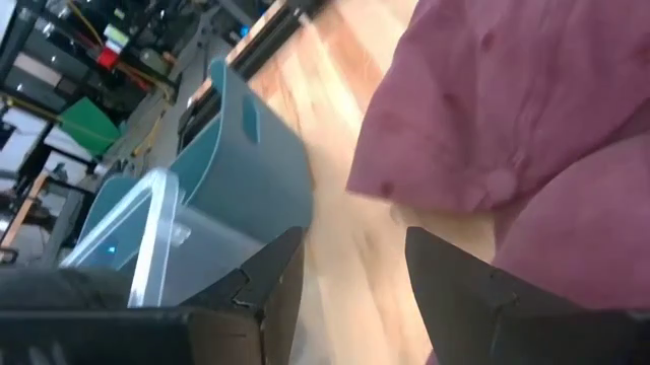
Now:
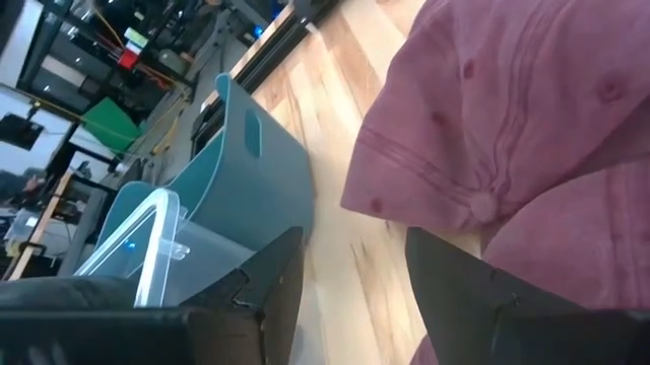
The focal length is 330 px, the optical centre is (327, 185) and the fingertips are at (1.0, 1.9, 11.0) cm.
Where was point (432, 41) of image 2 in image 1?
[442, 16]
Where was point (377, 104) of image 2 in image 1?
[385, 83]
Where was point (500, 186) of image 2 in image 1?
[521, 160]
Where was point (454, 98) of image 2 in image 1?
[467, 76]
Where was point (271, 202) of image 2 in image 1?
[270, 190]
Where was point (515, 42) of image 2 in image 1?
[541, 10]
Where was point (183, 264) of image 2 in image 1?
[182, 252]
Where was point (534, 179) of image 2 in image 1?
[560, 152]
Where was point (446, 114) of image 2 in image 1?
[457, 93]
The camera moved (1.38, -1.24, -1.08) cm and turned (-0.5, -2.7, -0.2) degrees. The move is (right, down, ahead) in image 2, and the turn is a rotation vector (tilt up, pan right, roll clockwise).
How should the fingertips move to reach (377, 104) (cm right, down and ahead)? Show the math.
Same point in image 1: (385, 83)
Lens distortion: small
Corrected for the turn = (385, 83) rotated by (0.5, 2.7, 0.2) degrees = (402, 79)
Parallax in x = 402 - 377 = 25 px
Pixels from centre = 402 - 327 = 75 px
Depth = (focal length · move right - pixels from centre · move ahead) / parallax = (330 · 1.38 - 75 · (-1.08)) / 25 = (455.4 - (-81)) / 25 = 536.4 / 25 = 21.5 cm
Right of the camera = (x - centre x) · depth / focal length = (377 - 327) · 21.5 / 330 = 3.3 cm
Down from the camera = (y - centre y) · depth / focal length = (104 - 185) · 21.5 / 330 = -5.3 cm
From the fingertips = (right, down, depth) - fingertips = (3.3, -5.3, 21.5) - (1.0, 1.9, 11.0) = (2.3, -7.2, 10.5) cm
Between the fingers? no
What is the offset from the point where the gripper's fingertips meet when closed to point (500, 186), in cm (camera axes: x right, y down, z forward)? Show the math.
Same point in image 1: (521, 160)
Lens distortion: small
Corrected for the turn = (521, 160) rotated by (0.5, 2.7, 0.2) degrees = (543, 157)
Parallax in x = 543 - 500 = 43 px
Pixels from centre = 543 - 327 = 216 px
Depth = (focal length · move right - pixels from centre · move ahead) / parallax = (330 · 1.38 - 216 · (-1.08)) / 43 = (455.4 - (-233.28)) / 43 = 688.68 / 43 = 16.0 cm
Right of the camera = (x - centre x) · depth / focal length = (500 - 327) · 16.0 / 330 = 8.4 cm
Down from the camera = (y - centre y) · depth / focal length = (186 - 185) · 16.0 / 330 = 0.0 cm
From the fingertips = (right, down, depth) - fingertips = (8.4, 0.0, 16.0) - (1.0, 1.9, 11.0) = (7.4, -1.9, 5.0) cm
Between the fingers? no
